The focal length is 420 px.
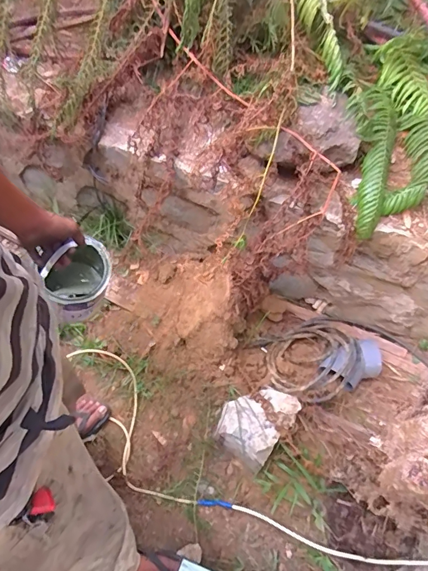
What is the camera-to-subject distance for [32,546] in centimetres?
53.7

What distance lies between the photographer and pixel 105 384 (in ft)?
4.393

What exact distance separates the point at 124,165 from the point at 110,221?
0.268 meters

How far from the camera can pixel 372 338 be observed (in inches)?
53.37

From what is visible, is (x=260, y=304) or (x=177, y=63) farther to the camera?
(x=260, y=304)

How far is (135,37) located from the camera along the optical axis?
1.171 m

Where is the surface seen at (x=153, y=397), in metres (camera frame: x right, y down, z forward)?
(-0.187, 0.348, 1.299)

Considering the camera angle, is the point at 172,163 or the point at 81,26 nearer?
the point at 172,163

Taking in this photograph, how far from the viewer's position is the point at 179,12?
1.166 m

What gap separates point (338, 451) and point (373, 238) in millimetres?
598

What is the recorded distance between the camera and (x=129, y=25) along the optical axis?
1205 millimetres

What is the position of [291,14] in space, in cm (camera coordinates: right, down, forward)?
(20.5, -71.9, 110.7)

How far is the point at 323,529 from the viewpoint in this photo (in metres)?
1.087

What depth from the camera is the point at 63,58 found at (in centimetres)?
138.3

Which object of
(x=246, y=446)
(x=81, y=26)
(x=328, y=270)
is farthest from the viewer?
(x=81, y=26)

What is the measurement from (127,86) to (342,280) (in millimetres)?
903

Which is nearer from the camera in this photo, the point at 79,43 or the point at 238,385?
the point at 238,385

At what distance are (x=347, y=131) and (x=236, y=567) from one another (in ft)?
3.854

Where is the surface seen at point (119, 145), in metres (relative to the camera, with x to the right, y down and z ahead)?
(-0.278, -0.410, 1.224)

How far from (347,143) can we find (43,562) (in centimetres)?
108.6

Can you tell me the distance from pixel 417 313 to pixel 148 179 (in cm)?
90.6

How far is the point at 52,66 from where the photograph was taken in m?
1.354

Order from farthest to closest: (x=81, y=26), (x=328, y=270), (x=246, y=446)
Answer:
(x=81, y=26), (x=328, y=270), (x=246, y=446)
